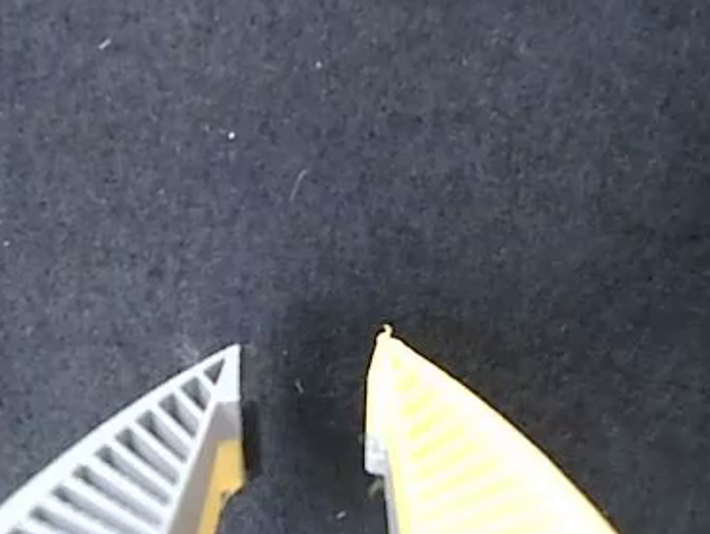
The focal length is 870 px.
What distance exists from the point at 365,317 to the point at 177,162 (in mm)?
38

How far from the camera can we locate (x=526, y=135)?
131mm

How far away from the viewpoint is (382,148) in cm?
13.3

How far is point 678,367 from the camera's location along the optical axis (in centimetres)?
13.1

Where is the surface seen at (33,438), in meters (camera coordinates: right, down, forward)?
(-0.052, 0.028, 0.139)

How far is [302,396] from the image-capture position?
0.14 m

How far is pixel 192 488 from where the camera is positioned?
10.0 centimetres

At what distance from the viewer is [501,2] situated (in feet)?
0.43

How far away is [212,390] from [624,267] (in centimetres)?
6.2

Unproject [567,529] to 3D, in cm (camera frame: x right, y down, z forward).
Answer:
(2.1, 2.6, 9.1)

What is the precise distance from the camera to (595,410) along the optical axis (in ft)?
0.43

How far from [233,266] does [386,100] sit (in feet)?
0.11

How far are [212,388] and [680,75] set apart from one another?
8.0cm

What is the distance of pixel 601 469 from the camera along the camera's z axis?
0.13m

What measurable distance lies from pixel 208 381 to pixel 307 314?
0.078 feet

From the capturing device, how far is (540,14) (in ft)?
0.43

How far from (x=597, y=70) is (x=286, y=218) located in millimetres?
51

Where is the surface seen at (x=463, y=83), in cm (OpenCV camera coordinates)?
(1.6, -2.7, 13.1)
